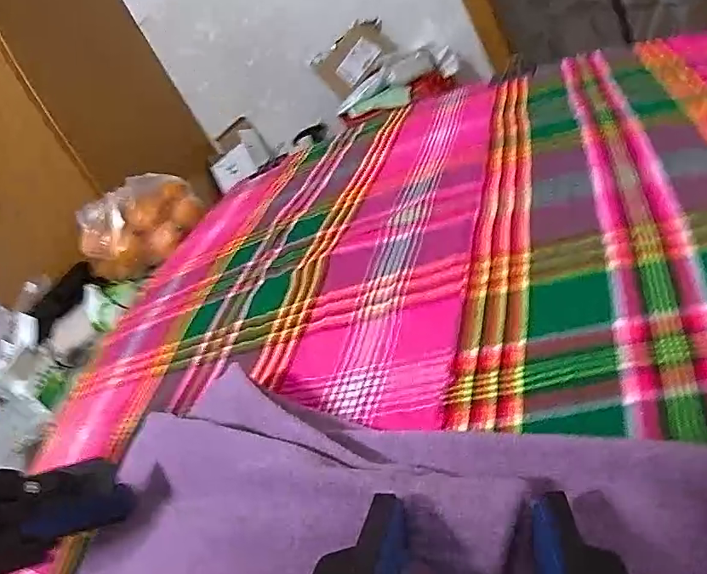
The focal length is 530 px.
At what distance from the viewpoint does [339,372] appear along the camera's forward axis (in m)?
0.25

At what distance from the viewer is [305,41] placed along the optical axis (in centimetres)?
147.9

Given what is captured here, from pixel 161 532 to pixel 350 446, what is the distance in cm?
9.3

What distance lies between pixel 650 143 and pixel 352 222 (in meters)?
0.21

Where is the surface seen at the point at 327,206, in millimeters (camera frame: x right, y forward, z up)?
(-23, 432, 67)

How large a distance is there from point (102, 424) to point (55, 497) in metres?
0.20

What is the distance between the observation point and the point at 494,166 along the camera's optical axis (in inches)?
13.29

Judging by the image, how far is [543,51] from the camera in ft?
5.15

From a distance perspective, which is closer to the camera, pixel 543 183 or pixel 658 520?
pixel 658 520

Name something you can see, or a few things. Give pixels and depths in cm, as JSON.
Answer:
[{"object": "plaid sheet", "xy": [647, 283], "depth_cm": 18.7}]

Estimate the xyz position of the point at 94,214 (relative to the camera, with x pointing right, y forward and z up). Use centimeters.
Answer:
(-58.6, 106.0, 17.7)

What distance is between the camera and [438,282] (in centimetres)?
26.2

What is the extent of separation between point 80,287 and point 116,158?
424 mm

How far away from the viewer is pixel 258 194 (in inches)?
23.47

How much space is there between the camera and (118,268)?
1085mm

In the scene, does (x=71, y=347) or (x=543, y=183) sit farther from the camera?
(x=71, y=347)

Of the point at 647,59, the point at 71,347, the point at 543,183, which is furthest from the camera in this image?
the point at 71,347

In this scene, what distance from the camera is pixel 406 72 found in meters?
1.26
